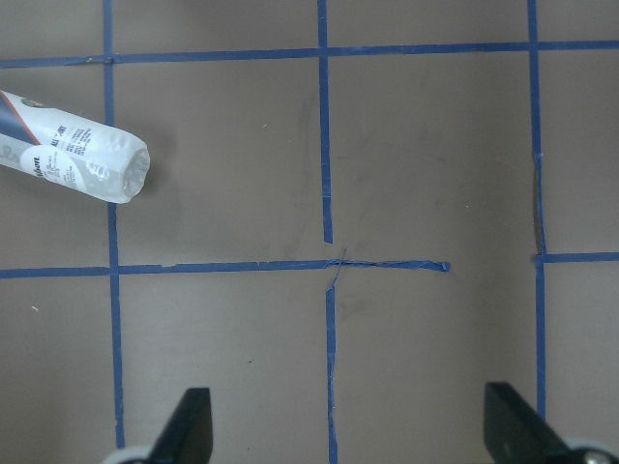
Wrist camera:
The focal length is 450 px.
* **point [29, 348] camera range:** 515 mm
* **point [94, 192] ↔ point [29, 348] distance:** 212 mm
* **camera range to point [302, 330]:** 513 mm
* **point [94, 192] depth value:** 455 mm
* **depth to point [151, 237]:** 511 mm
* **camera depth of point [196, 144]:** 508 mm
